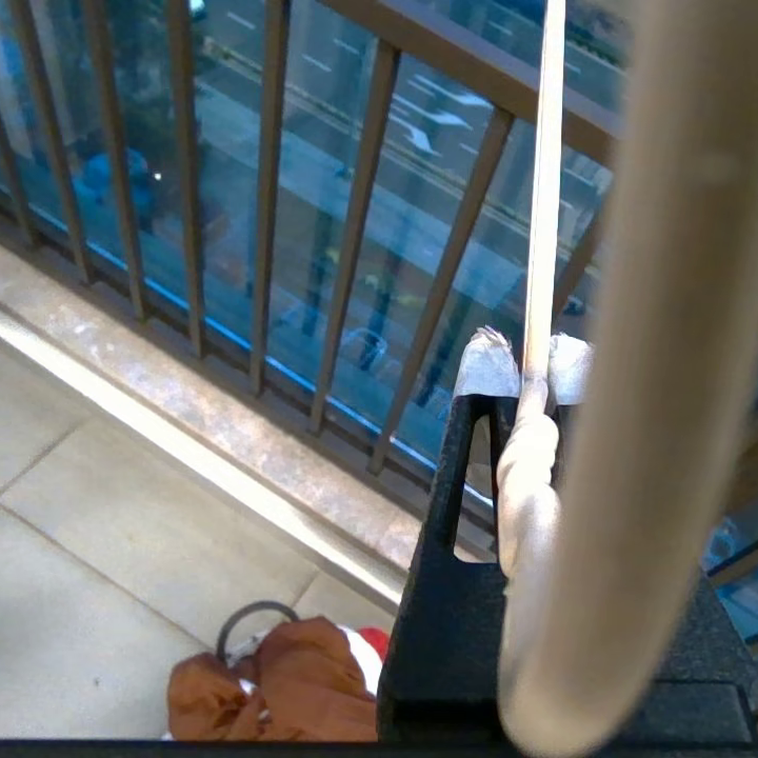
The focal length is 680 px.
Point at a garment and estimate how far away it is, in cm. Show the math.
Pixel: (291, 696)
Endpoints: (171, 680), (365, 680)
Span in the image = 365 - 171 = 194 px
Real span ≈ 26.6 cm
Distance from the camera = focal length × real span / span in the image = 680 × 26.6 / 194 = 93.2 cm
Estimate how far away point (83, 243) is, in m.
1.212
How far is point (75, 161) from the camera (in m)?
1.069
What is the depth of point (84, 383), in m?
1.413
